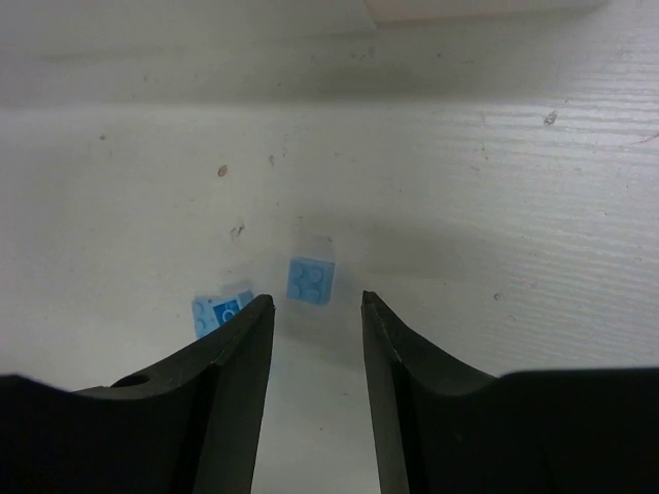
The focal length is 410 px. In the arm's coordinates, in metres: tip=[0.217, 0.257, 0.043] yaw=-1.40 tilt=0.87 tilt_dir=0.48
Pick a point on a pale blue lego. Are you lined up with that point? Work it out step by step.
Pale blue lego: at (310, 275)
Where the gripper would land, going straight down: (330, 296)
Gap right in the image ≈ -0.007 m
Gap up in the image ≈ 0.008 m
Image right, in the arm's axes = (cos(yaw), sin(yaw)) = (cos(-1.40), sin(-1.40)) = (0.170, -0.985)
Image up, in the arm's axes = (-sin(yaw), cos(yaw)) = (0.985, 0.170)
Move = gap right × image right + gap up × image up = -0.007 × (0.170, -0.985) + 0.008 × (0.985, 0.170) = (0.007, 0.008) m
Goal = tip + move = (0.217, 0.257) + (0.007, 0.008) = (0.224, 0.265) m
Distance to move = √(0.007² + 0.008²) = 0.011 m
Lined up (within 0.02 m)? 0.011 < 0.02, so yes
